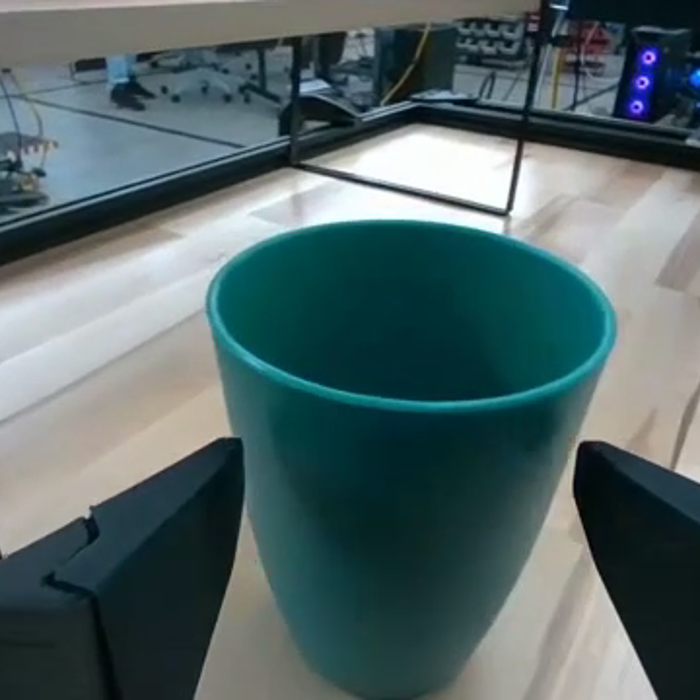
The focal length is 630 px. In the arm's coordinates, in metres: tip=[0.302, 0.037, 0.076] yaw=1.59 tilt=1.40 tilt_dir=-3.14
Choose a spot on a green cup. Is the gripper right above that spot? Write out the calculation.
Green cup: pixel (413, 333)
Going straight down, the gripper lands at: (390, 597)
Error right in the image ≈ 0.004 m
Error up in the image ≈ 0.052 m
Image right, in the arm's axes = (cos(yaw), sin(yaw)) = (cos(1.59), sin(1.59)) = (-0.019, 1.000)
Image up, in the arm's axes = (-sin(yaw), cos(yaw)) = (-1.000, -0.019)
Move = error right × image right + error up × image up = 0.004 × (-0.019, 1.000) + 0.052 × (-1.000, -0.019) = (-0.052, 0.003) m
Target = tip + move = (0.302, 0.037) + (-0.052, 0.003) = (0.250, 0.040) m
Distance to move = √((-0.052)² + 0.003²) = 0.052 m
Lined up (within 0.02 m)? 0.052 ≥ 0.02, so no
